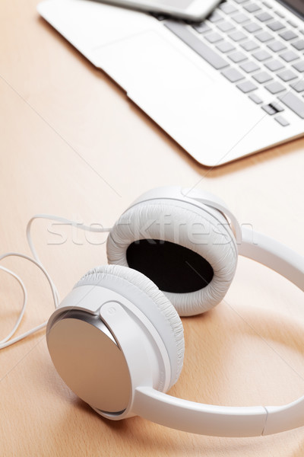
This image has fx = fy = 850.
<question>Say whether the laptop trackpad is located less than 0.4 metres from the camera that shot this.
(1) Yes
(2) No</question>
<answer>2</answer>
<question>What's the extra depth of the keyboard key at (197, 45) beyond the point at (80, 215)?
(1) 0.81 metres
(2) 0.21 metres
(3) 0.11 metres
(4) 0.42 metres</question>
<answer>3</answer>
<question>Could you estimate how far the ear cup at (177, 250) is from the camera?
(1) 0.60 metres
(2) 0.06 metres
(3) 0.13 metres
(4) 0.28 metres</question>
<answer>1</answer>
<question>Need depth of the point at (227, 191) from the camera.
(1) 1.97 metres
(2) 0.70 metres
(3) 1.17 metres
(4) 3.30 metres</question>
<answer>2</answer>
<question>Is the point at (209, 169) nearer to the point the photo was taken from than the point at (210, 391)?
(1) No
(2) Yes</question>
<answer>1</answer>
